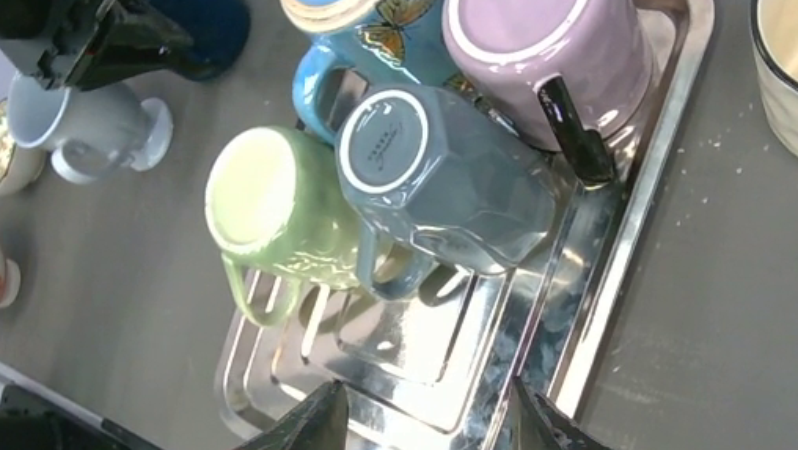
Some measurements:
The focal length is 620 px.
Operator: Of the pale green mug seen at [280, 219] and the dark blue mug seen at [220, 22], which is closer to the fingertips on the gripper?
Robot: pale green mug
Operator: left or right: which way does the silver metal tray seen at [428, 365] go to reach the dark blue mug seen at [220, 22]?
Robot: left
Operator: Against the silver metal tray seen at [428, 365], is the dark blue mug seen at [220, 22] down or up in the picture?
Robot: up
Operator: Is a 30 centimeters forward movement of the gripper going to overshoot the silver metal tray seen at [428, 365] with the fingertips?
Robot: yes
